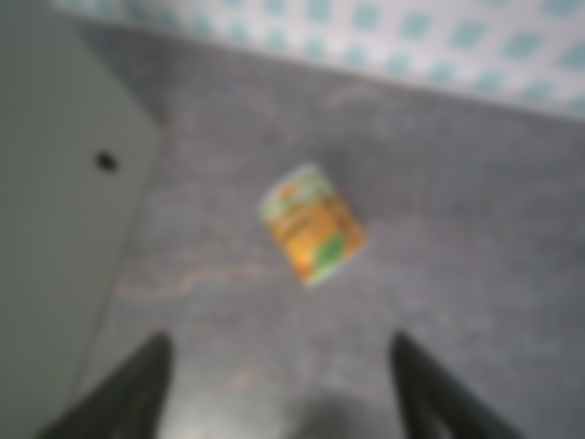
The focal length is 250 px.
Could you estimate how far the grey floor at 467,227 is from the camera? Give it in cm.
I'd estimate 28.7 cm.
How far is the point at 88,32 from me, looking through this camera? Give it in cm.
I'd say 35.1 cm.
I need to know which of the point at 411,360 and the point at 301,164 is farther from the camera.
The more distant is the point at 301,164.
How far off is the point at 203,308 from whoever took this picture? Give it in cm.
Roughly 27.1 cm from the viewpoint.
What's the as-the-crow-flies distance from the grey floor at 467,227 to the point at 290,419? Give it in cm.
Best guess: 26.7 cm.
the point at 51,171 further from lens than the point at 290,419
No.
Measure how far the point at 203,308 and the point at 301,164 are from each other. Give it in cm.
Approximately 19.4 cm.
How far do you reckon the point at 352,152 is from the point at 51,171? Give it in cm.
I get 29.7 cm.
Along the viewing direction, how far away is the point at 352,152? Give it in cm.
Close to 30.7 cm.
